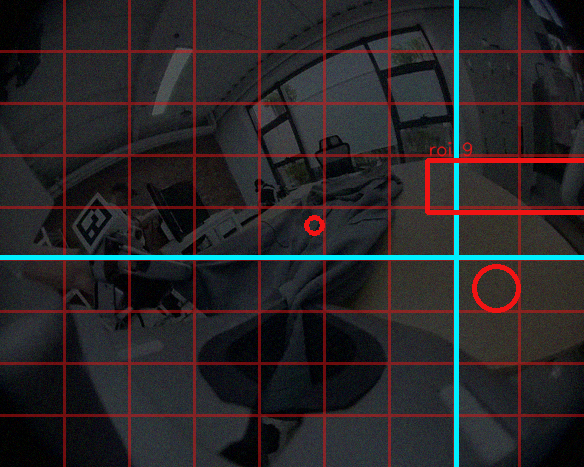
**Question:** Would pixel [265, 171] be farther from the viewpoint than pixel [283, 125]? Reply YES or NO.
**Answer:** YES

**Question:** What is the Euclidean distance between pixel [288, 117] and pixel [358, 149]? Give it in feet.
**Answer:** 4.6

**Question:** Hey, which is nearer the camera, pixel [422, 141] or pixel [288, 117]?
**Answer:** pixel [422, 141]

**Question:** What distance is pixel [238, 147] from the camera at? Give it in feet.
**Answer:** 9.8

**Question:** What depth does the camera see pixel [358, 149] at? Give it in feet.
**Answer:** 7.0

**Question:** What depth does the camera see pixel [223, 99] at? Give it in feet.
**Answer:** 7.5

